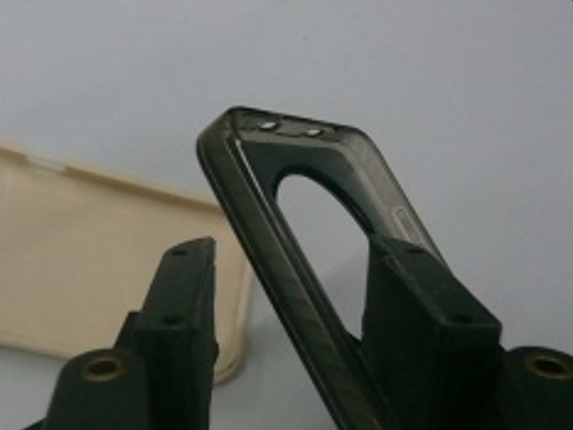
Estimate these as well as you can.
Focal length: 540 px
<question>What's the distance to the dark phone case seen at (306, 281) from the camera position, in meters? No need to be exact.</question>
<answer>0.11</answer>
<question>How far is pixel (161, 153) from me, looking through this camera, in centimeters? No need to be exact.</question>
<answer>25</answer>
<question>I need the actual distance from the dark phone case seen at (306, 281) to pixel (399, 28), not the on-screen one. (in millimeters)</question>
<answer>281</answer>
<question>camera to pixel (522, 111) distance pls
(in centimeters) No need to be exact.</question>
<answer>34</answer>
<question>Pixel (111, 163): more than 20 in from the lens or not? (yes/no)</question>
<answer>No</answer>
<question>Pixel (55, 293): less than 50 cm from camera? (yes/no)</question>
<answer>Yes</answer>
